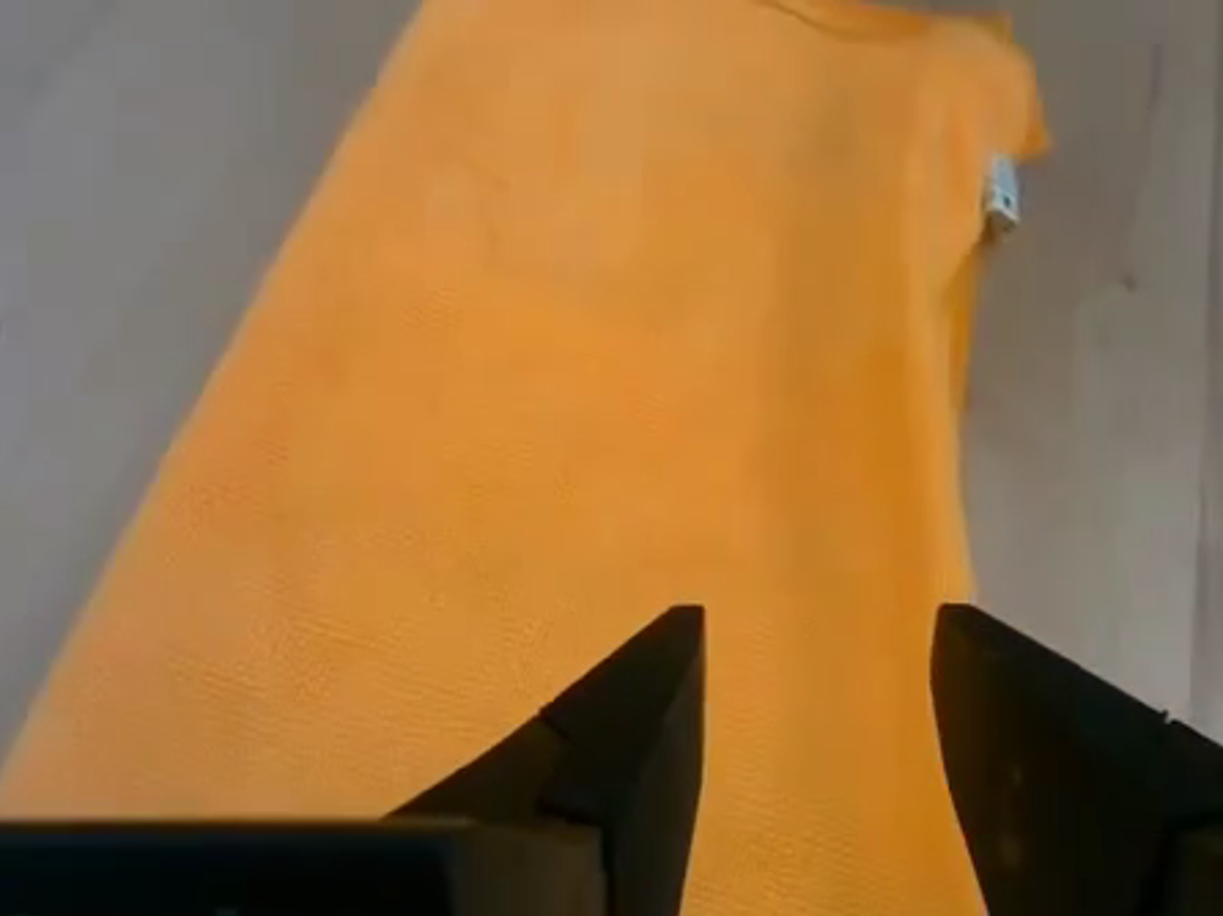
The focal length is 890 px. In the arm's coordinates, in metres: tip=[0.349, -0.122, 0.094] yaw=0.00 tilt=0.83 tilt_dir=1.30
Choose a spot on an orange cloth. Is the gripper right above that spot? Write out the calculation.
Orange cloth: at (579, 410)
Going straight down, the gripper lands at: (661, 775)
Error right in the picture ≈ -0.025 m
Error up in the picture ≈ 0.086 m
Picture right, in the arm's axes = (cos(yaw), sin(yaw)) = (cos(0.00), sin(0.00)) = (1.000, 0.000)
Picture up, in the arm's axes = (-sin(yaw), cos(yaw)) = (0.000, 1.000)
Move = error right * picture right + error up * picture up = -0.025 * (1.000, 0.000) + 0.086 * (0.000, 1.000) = (-0.025, 0.086) m
Goal = tip + move = (0.349, -0.122) + (-0.025, 0.086) = (0.324, -0.036) m
Length of the move = sqrt((-0.025)^2 + 0.086^2) = 0.090 m
Lined up (within 0.02 m)? 0.090 >= 0.02, so no
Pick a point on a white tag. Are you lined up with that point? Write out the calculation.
White tag: at (999, 168)
Going straight down, the gripper lands at: (661, 775)
Error right in the picture ≈ 0.101 m
Error up in the picture ≈ 0.190 m
Picture right, in the arm's axes = (cos(yaw), sin(yaw)) = (cos(0.00), sin(0.00)) = (1.000, 0.000)
Picture up, in the arm's axes = (-sin(yaw), cos(yaw)) = (0.000, 1.000)
Move = error right * picture right + error up * picture up = 0.101 * (1.000, 0.000) + 0.190 * (0.000, 1.000) = (0.101, 0.190) m
Goal = tip + move = (0.349, -0.122) + (0.101, 0.190) = (0.450, 0.068) m
Length of the move = sqrt(0.101^2 + 0.190^2) = 0.215 m
Lined up (within 0.02 m)? 0.215 >= 0.02, so no
